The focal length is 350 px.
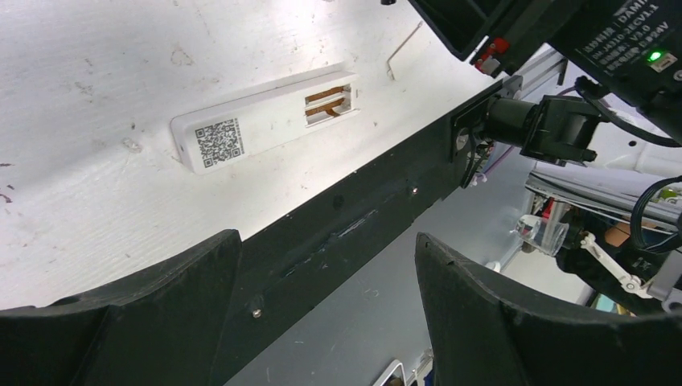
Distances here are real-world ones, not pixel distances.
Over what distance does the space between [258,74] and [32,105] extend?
5.00 inches

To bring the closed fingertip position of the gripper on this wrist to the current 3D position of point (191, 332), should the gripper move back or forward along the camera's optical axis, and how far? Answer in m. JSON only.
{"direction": "back", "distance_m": 0.048}

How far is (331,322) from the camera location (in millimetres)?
428

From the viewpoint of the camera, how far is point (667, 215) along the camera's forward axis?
63.6cm

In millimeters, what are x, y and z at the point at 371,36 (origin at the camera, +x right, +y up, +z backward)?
(29, 141, -304)

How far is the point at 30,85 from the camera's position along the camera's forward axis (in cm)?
16.4

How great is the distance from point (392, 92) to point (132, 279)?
309mm

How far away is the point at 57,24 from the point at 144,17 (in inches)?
1.54

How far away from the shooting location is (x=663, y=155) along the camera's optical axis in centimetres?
36.7

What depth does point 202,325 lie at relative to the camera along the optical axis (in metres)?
0.110

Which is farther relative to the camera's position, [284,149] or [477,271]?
[284,149]

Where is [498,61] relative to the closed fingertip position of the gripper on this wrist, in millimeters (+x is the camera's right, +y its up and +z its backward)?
(83, 84, -20)

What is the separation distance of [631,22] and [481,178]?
0.460 meters

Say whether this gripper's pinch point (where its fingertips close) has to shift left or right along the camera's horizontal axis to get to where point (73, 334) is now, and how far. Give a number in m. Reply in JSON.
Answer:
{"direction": "left", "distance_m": 0.039}

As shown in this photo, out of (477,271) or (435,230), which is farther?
(435,230)

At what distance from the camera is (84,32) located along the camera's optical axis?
0.560 ft

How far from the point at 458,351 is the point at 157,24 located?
21.4 centimetres

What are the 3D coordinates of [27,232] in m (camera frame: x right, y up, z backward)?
(-0.167, -0.019, -0.184)

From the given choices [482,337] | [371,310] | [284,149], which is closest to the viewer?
[482,337]

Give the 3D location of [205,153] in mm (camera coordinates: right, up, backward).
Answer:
(-83, 27, -215)

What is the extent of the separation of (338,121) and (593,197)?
678 millimetres

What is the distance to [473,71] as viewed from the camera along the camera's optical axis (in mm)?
448

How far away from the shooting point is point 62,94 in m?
0.173

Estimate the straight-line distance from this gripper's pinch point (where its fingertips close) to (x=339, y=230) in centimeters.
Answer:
22.3

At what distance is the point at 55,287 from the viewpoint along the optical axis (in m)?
0.203

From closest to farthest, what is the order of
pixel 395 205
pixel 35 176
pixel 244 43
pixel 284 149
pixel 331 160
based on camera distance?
1. pixel 35 176
2. pixel 244 43
3. pixel 284 149
4. pixel 331 160
5. pixel 395 205

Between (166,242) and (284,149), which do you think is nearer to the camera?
(166,242)
